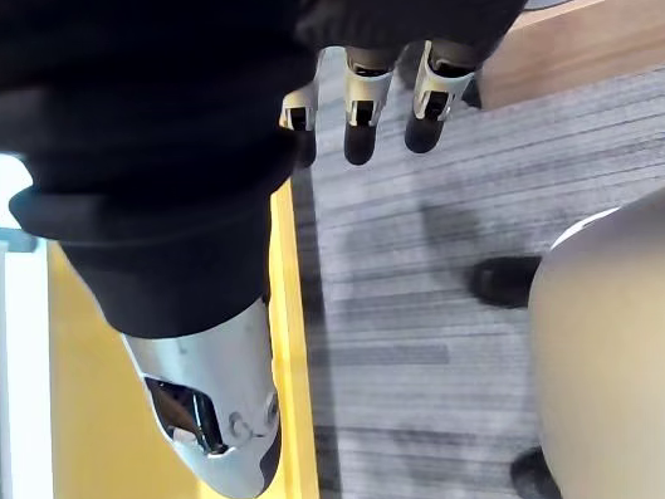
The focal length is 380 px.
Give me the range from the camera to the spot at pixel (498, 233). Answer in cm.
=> approx. 58.1 cm
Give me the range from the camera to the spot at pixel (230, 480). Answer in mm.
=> approx. 80 mm
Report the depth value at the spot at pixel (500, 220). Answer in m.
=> approx. 0.582 m
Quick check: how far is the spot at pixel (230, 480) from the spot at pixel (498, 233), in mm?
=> approx. 571 mm
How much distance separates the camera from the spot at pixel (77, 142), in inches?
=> approx. 1.7 in
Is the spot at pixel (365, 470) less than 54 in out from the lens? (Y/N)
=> Y
